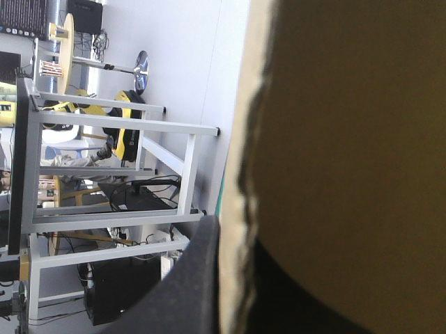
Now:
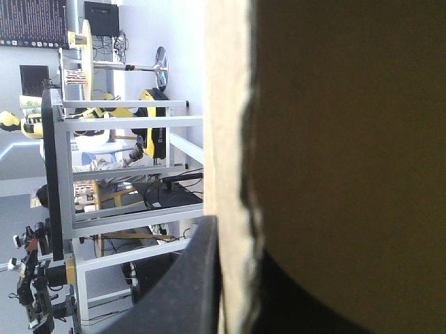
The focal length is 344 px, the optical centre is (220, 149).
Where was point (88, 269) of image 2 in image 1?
[44, 266]
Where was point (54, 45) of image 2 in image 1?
[30, 34]
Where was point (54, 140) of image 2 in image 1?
[27, 130]
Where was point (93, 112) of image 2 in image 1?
[66, 106]
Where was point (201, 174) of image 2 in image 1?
[171, 180]
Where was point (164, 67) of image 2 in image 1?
[145, 71]
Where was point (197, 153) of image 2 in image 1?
[169, 159]
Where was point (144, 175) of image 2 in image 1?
[110, 176]
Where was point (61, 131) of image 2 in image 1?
[35, 121]
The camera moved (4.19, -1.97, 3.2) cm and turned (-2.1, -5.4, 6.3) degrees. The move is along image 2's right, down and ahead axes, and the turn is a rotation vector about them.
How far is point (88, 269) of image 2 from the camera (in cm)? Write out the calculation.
In image 1: (44, 266)
Lens distortion: small
Without the rotation = (44, 266) rotated by (2.1, 5.4, -6.3) degrees = (97, 264)
Parallax in x = 97 - 88 = 9 px, too small to triangulate
Depth ≈ 195.7 cm
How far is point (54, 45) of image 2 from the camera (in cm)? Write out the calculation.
In image 1: (30, 34)
Lens distortion: small
Without the rotation = (30, 34) rotated by (2.1, 5.4, -6.3) degrees = (57, 45)
Parallax in x = 57 - 54 = 3 px, too small to triangulate
Depth ≈ 534.6 cm
